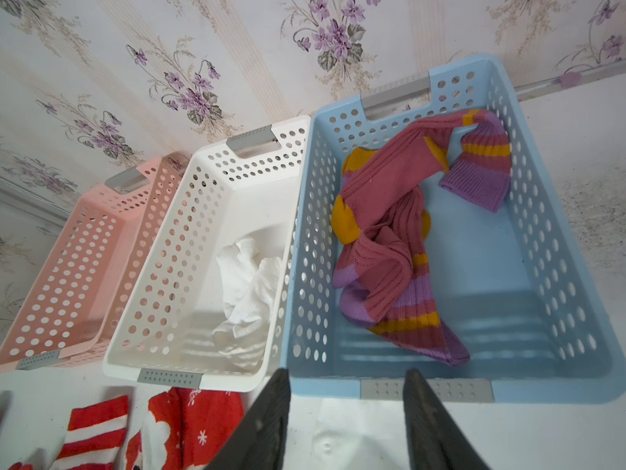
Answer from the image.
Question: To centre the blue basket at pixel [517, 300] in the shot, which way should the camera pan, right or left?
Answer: right

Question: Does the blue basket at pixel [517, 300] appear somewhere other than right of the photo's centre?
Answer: no

